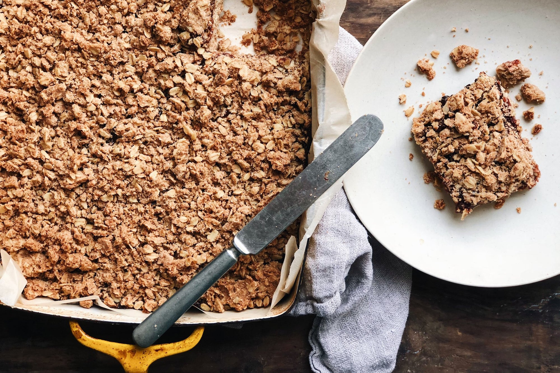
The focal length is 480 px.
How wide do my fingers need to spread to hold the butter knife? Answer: 0.020 metres
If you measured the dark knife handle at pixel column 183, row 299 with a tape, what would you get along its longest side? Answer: 0.094 metres
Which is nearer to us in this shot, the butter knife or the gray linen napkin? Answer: the butter knife
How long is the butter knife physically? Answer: 0.234 metres
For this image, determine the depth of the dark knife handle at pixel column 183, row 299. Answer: 0.325 metres
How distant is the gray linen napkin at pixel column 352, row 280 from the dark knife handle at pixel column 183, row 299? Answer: 0.145 metres
